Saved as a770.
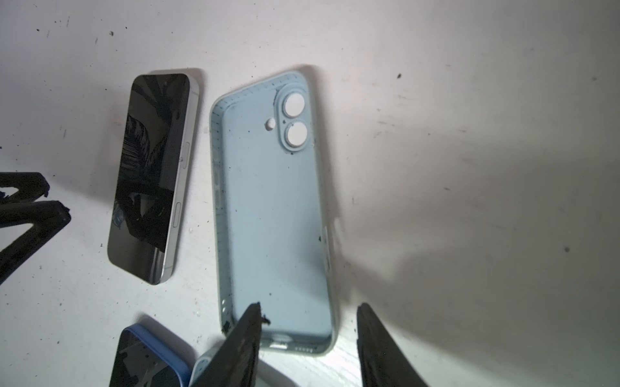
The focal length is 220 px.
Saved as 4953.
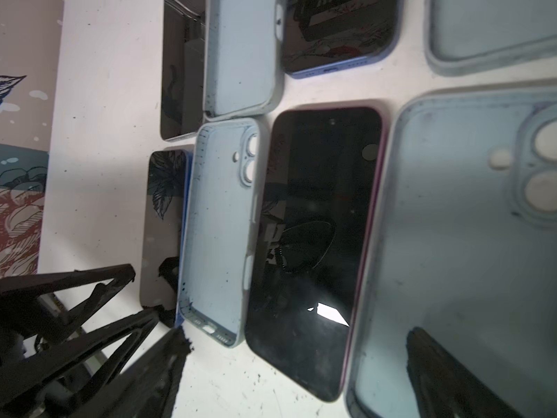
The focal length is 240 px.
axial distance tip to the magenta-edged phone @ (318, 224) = 0.050 meters
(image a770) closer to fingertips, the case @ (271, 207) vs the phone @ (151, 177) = the case
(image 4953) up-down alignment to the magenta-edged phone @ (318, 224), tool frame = up 0.020 meters
